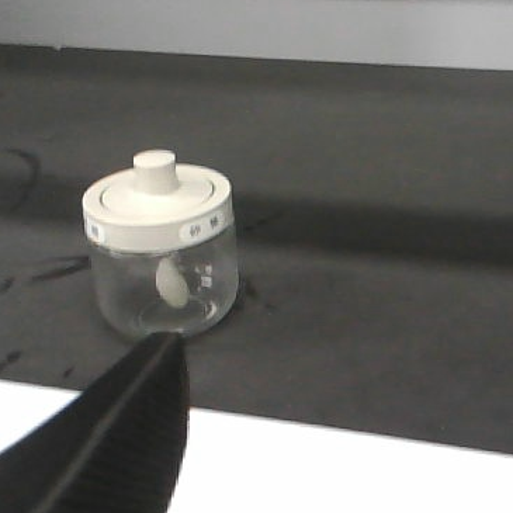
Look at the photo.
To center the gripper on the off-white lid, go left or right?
Left

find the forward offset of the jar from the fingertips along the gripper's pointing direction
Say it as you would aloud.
Twenty-four centimetres

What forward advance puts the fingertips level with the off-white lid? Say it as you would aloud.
Twenty-five centimetres

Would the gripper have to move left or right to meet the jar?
Left

